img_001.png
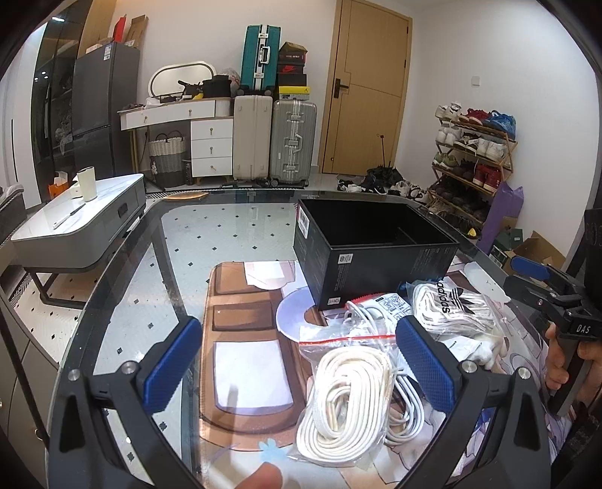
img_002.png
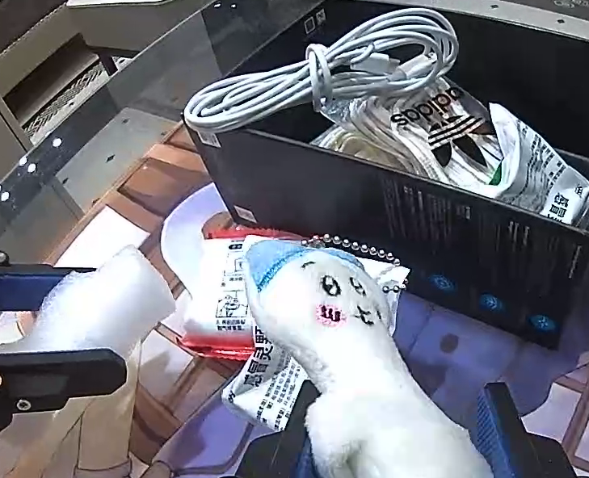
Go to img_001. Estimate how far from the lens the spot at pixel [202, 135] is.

153cm.

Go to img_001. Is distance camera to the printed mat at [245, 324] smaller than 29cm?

Yes.

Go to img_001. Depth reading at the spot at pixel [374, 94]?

194cm.

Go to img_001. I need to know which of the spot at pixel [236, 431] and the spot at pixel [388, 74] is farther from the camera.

The spot at pixel [388, 74].

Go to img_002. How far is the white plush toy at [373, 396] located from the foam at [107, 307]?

11cm.

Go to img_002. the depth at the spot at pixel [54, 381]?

15cm.

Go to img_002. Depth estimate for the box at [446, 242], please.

17cm.

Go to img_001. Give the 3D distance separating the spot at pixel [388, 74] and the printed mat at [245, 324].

271cm.

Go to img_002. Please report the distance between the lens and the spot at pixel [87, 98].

45cm.

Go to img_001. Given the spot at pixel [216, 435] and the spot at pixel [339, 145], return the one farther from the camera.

The spot at pixel [339, 145].

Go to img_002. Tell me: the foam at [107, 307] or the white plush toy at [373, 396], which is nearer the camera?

The white plush toy.

